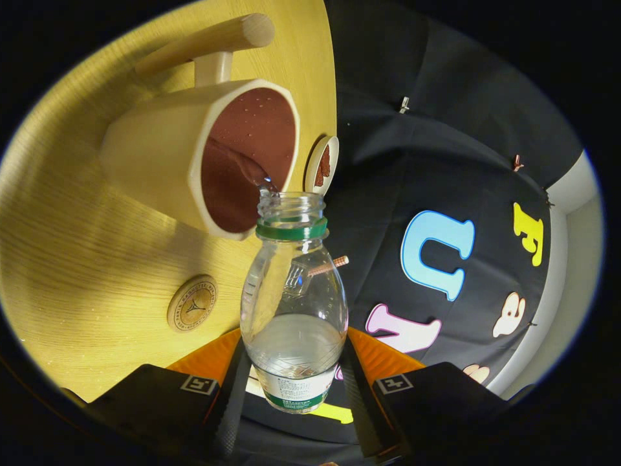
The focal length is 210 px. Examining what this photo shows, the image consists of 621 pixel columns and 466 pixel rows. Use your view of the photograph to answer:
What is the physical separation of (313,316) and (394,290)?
635 mm

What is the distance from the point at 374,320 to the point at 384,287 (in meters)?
0.13

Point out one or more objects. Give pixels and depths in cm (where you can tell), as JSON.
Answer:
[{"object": "black booth cloth", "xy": [447, 149], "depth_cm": 80.0}, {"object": "round wooden coaster", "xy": [192, 302], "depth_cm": 22.3}, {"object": "wooden table", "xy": [72, 246]}, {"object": "clear plastic bottle", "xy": [294, 292]}, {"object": "cream cup", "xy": [187, 155]}, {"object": "small round white-rimmed dish", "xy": [323, 164]}]

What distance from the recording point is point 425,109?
72.7 centimetres

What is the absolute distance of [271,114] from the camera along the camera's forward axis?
9.7cm

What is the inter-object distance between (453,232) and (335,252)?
0.48 metres

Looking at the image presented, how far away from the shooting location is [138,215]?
0.440ft

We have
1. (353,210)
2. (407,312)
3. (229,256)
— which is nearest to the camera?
(229,256)

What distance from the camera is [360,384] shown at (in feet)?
0.23

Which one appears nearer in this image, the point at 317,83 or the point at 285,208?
the point at 285,208

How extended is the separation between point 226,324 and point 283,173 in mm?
338

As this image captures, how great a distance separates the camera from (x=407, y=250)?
67.4cm

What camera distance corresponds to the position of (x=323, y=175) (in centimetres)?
60.8

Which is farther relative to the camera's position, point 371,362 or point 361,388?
point 371,362

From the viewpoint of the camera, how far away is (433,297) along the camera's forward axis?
2.040 ft

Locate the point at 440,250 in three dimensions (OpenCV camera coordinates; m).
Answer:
(0.471, 0.068, 0.665)

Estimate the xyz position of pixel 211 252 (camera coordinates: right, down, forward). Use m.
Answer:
(-0.128, 0.028, 0.252)

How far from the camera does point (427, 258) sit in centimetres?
66.1
